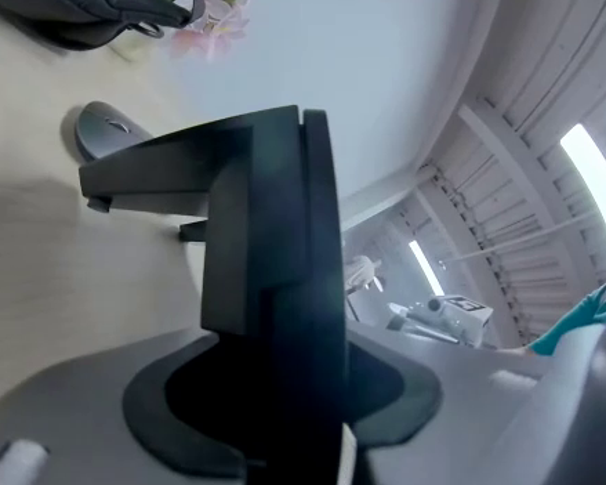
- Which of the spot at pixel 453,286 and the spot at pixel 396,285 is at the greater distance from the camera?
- The spot at pixel 396,285
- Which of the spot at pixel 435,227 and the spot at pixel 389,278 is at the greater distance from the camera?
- The spot at pixel 389,278
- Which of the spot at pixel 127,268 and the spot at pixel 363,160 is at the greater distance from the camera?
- The spot at pixel 363,160
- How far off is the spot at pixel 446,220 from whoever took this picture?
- 2.87m
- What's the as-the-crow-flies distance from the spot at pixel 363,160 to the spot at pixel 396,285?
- 3.27m
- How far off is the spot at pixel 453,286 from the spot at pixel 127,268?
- 4.46m
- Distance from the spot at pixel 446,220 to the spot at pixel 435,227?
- 0.95m
